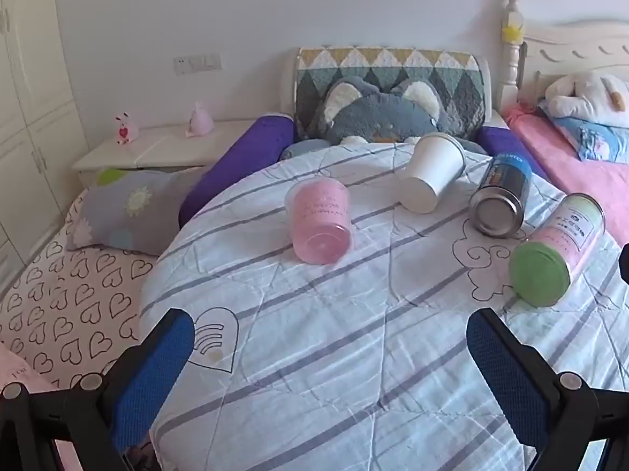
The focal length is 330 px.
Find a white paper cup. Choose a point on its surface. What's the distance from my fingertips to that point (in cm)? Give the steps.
Where the fingertips would meet: at (327, 302), depth ≈ 13.1 cm
White paper cup: at (438, 162), depth ≈ 37.1 cm
Forward = object depth − fingertip depth = 37.1 − 13.1 = 24.0 cm
Right of the fingertips ≈ 13.0 cm
Down from the fingertips ≈ -9.8 cm
Distance = √(forward² + right² + down²) = √(24.0² + 13.0² + (-9.8)²) = 29.0 cm
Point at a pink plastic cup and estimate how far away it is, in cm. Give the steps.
Location: (319, 203)
Edge pixels: (317, 177), (320, 264)
Size in the image = √((320 − 317)² + (264 − 177)²) = 87 px
Physical size ≈ 8.6 cm
Distance = focal length × physical size / size in the image = 330 × 8.6 / 87 = 32.6 cm
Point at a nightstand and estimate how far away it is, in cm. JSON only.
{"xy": [158, 147], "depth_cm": 124.8}
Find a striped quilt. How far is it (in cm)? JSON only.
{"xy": [331, 420], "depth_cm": 19.1}
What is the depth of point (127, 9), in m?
1.122
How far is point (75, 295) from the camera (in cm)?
81.7
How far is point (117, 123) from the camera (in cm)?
133.3
